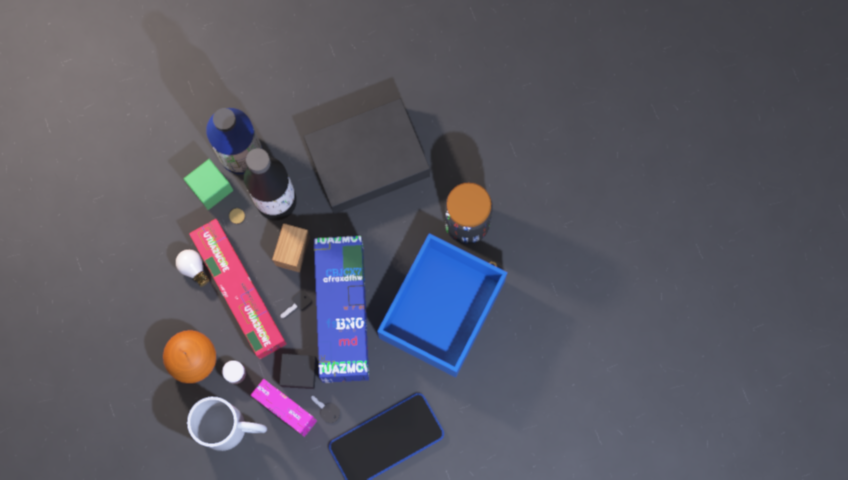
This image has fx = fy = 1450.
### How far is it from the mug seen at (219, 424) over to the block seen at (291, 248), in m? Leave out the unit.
0.27

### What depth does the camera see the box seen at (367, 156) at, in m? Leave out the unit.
2.09

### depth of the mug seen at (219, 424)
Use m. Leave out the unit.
2.05

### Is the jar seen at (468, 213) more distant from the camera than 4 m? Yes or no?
no

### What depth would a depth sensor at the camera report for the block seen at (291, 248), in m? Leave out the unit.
2.06

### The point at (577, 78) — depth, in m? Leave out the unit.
2.16

